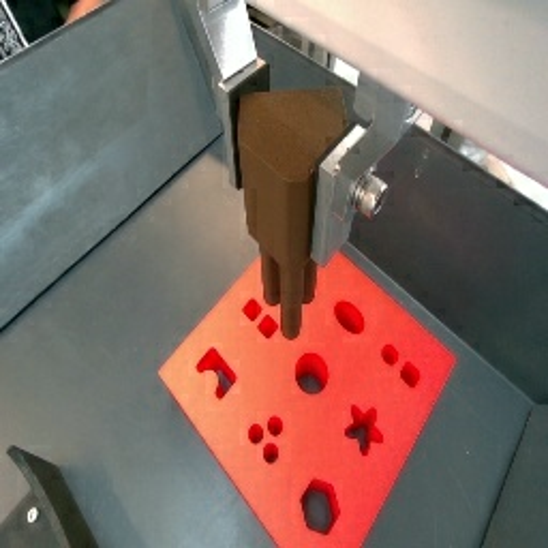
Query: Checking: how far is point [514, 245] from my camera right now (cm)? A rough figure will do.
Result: 32 cm
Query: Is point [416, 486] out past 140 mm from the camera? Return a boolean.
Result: true
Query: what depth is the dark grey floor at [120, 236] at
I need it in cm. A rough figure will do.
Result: 50 cm
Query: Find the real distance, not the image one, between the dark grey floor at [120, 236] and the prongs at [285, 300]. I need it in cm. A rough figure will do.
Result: 41 cm
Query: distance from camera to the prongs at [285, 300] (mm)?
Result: 165 mm
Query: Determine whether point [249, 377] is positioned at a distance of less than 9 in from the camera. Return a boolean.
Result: false
